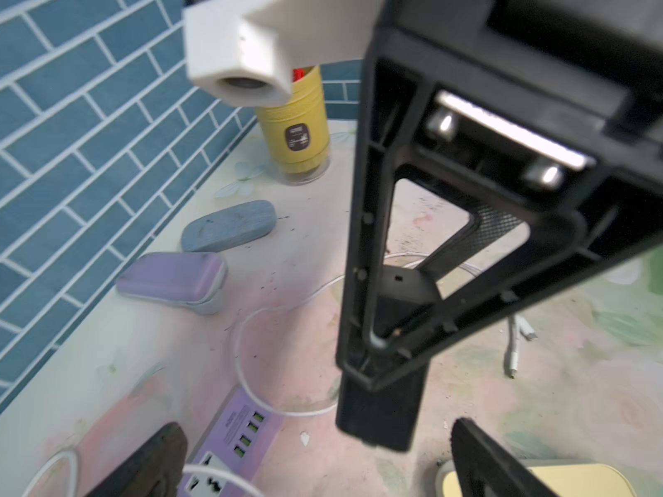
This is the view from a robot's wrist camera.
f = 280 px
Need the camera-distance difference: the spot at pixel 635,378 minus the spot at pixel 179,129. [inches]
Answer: Approximately -9.6 inches.
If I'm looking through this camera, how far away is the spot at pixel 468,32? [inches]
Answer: It's about 2.1 inches away.
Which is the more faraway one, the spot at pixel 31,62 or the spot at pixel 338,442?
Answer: I think the spot at pixel 31,62.
